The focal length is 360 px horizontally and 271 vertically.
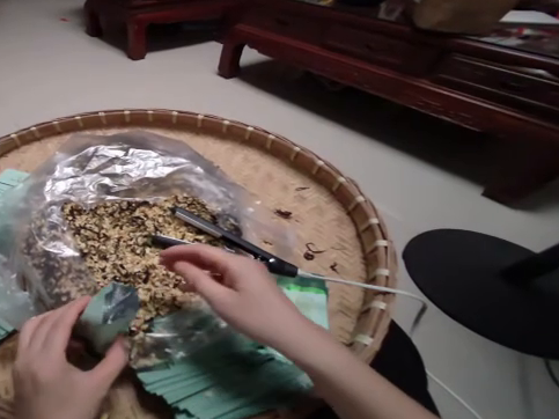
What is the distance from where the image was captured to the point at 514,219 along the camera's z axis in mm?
1589

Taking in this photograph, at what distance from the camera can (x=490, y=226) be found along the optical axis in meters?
1.502

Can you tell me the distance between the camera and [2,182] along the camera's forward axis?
0.534m

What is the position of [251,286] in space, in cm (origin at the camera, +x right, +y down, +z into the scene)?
(-2.4, 7.9, 32.3)

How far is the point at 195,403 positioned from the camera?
0.373 meters

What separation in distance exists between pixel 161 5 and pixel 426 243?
1.781 m

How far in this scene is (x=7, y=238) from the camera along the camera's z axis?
0.336 meters

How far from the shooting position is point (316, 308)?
0.538 m

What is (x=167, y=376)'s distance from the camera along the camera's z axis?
0.378 m

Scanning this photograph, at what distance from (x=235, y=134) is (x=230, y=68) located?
4.257ft

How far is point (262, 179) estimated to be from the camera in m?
0.711

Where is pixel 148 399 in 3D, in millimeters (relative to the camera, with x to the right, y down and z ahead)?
(-137, 265, 413)

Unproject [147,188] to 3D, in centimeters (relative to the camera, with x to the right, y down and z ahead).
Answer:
(-17.1, -3.4, 48.5)

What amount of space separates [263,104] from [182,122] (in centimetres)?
119.6

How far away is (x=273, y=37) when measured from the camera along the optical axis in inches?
59.48
